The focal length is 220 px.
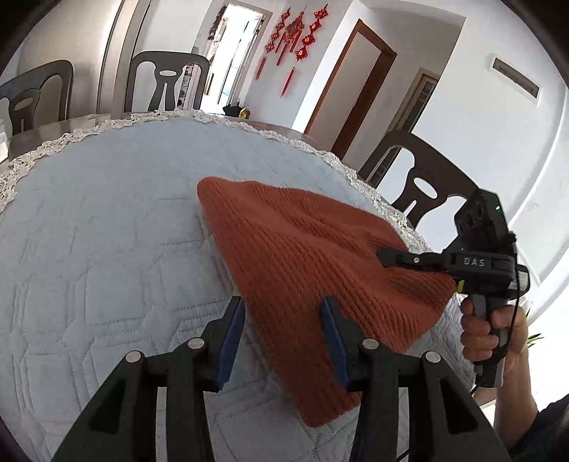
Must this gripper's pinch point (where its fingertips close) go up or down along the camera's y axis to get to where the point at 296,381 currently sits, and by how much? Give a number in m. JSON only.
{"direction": "down", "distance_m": 0.043}

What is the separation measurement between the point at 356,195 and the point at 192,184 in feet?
0.911

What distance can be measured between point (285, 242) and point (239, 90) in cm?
356.8

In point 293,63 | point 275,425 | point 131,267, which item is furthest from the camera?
point 293,63

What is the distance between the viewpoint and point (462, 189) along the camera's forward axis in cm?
41.4

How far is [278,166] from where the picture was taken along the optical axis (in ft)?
1.151

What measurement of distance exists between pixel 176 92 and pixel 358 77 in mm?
2365

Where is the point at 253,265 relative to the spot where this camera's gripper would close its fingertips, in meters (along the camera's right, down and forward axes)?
(-0.017, -0.020, 0.009)

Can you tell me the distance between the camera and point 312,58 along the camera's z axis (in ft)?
5.461

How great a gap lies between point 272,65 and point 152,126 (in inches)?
108.24

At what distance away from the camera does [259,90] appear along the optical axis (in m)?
2.458

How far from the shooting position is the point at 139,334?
105mm

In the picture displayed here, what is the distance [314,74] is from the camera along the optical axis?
1.713m

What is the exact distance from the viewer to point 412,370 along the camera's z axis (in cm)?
6.2

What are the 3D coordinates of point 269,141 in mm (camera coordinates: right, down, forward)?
(-26, -220, 439)

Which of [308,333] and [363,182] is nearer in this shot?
[308,333]

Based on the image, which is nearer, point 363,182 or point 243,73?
point 363,182

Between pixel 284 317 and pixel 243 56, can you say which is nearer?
pixel 284 317

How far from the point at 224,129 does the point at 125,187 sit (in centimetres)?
28.7

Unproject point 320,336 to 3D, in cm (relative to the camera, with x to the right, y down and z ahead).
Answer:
(2.2, 5.2, 11.2)

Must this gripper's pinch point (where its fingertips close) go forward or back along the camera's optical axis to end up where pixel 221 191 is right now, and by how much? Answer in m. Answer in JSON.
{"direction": "forward", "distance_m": 0.050}

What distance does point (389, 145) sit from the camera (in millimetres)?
529

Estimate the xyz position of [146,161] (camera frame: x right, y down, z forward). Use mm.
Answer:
(-175, -105, 232)

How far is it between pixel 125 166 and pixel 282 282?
0.797 feet

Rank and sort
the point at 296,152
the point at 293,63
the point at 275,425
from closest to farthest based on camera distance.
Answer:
the point at 275,425
the point at 296,152
the point at 293,63

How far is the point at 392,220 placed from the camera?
363 mm

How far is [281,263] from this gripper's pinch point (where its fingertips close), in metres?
0.023
